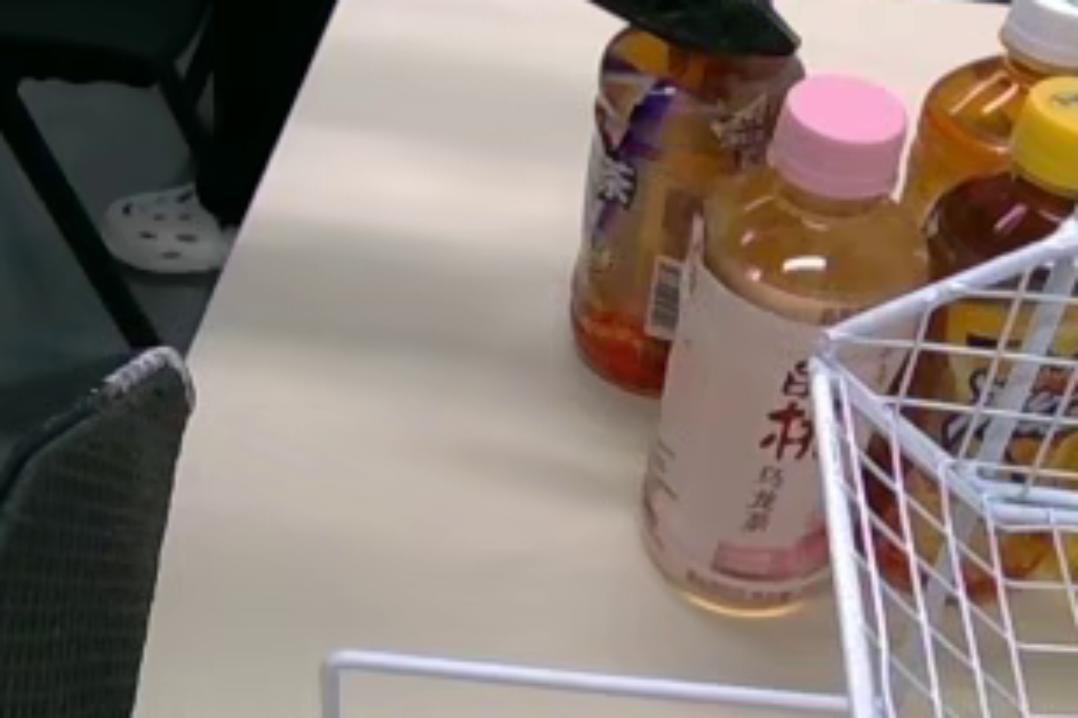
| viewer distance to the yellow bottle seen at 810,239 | 13.4 inches |
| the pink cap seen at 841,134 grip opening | 1.2 inches |
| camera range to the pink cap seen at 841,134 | 13.0 inches |
